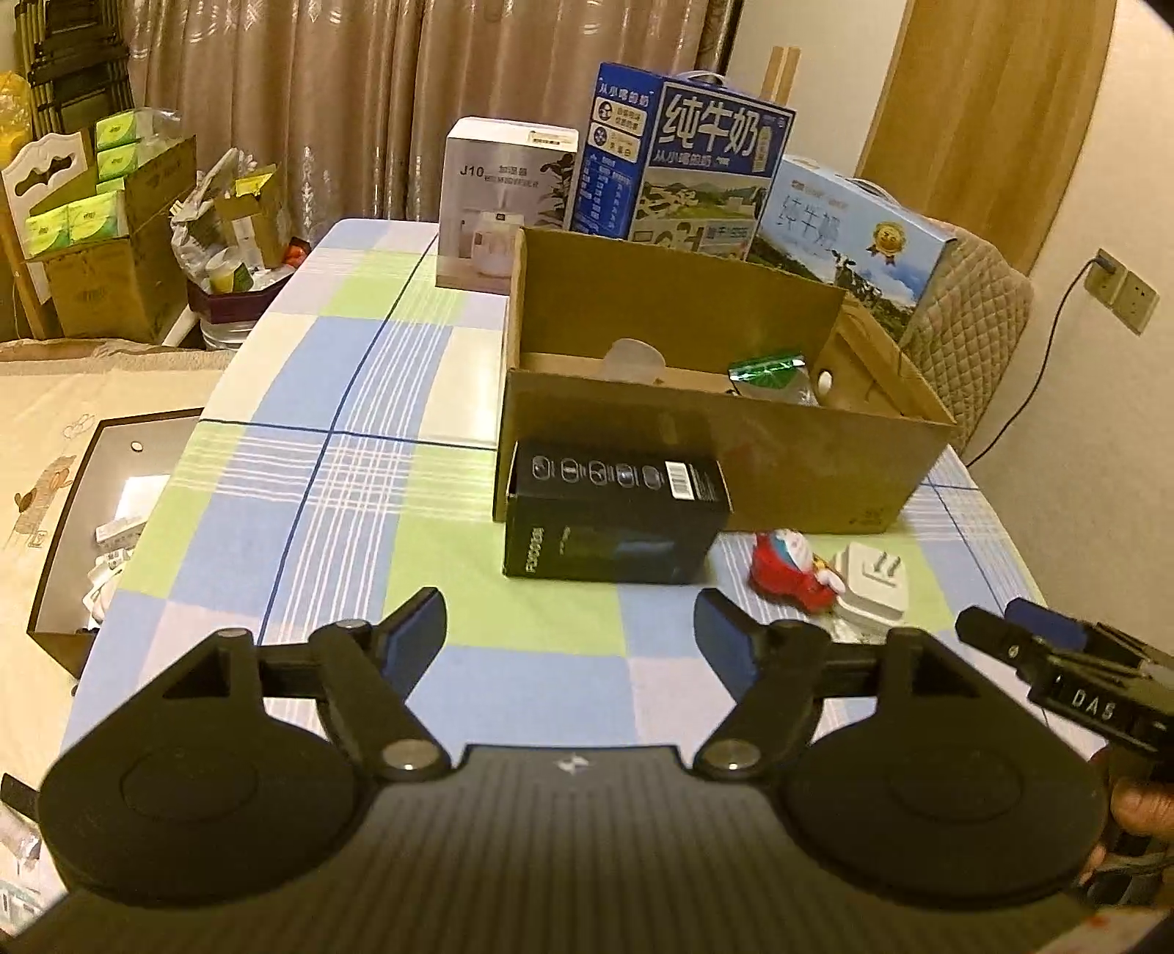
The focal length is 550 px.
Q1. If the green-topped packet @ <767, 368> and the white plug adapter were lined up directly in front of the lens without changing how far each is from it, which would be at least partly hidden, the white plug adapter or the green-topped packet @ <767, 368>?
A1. the green-topped packet

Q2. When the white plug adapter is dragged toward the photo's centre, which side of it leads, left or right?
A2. left

